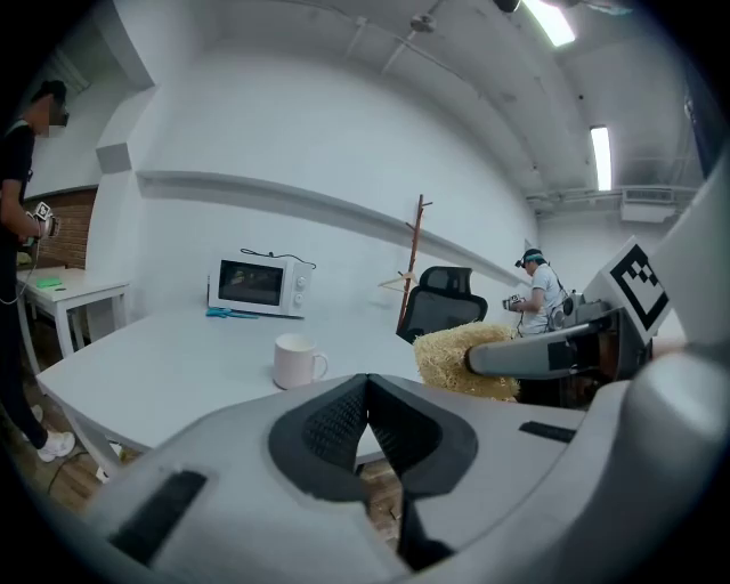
Of point (282, 264) and point (259, 324), the one with the larger depth is point (282, 264).
In the real scene, point (282, 264) and point (410, 303) are separated by eighty-two centimetres, point to point.
In this image, the depth of point (475, 285) is roughly one hundred ninety-four centimetres.
Measured point to point, point (475, 285) and point (487, 251) are forty-five centimetres apart.
For point (225, 228) versus point (487, 251), closer to the camera is point (225, 228).
The scene depth at point (410, 303) is one hundred thirteen centimetres.
The range from the camera to point (270, 205) is one hundred three centimetres.
